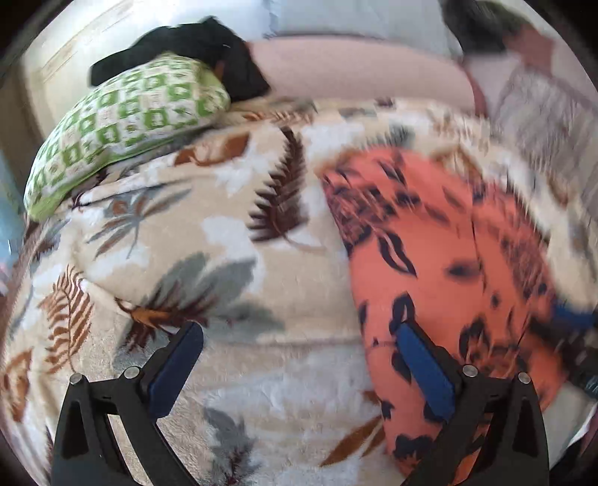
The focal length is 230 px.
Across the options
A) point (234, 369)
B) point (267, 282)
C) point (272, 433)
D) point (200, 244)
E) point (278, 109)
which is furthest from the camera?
point (278, 109)

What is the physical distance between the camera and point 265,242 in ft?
0.677

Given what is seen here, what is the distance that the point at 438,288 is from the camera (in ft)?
0.356

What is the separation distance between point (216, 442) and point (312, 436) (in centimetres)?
6.0

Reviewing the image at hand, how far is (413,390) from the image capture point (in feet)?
0.276

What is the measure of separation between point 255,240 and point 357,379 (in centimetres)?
14.5

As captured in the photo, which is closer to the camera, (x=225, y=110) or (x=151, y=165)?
(x=151, y=165)

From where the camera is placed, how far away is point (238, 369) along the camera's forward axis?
0.444 feet

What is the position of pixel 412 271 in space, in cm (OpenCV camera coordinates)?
(6.4, 0.8, 11.7)

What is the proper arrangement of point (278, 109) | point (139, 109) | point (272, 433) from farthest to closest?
point (278, 109) > point (139, 109) > point (272, 433)

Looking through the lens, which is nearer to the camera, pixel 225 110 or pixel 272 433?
pixel 272 433

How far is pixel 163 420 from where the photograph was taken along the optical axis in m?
0.106

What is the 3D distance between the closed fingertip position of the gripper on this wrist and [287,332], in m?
0.023

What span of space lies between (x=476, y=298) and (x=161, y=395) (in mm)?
160

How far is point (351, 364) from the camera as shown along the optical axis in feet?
0.442

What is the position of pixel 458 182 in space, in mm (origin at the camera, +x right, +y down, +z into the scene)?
(159, -74, 179)

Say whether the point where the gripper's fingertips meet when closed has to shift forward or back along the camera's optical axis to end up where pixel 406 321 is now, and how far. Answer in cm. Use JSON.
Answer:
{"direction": "back", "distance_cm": 3.1}

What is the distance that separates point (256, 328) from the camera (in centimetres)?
14.9

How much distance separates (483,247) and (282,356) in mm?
159

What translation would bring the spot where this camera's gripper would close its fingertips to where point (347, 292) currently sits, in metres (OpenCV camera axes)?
(0.038, -0.008, 0.040)

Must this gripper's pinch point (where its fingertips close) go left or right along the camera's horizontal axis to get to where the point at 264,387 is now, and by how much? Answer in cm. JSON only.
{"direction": "left", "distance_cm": 2.1}

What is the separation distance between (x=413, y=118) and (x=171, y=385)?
56.2cm

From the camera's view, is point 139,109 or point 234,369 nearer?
point 234,369

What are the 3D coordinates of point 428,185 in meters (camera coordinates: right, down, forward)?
(0.116, -0.063, 0.173)

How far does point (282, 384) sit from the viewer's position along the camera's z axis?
12.9 cm

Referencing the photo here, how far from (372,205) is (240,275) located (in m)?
0.118

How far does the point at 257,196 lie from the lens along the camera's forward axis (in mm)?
248
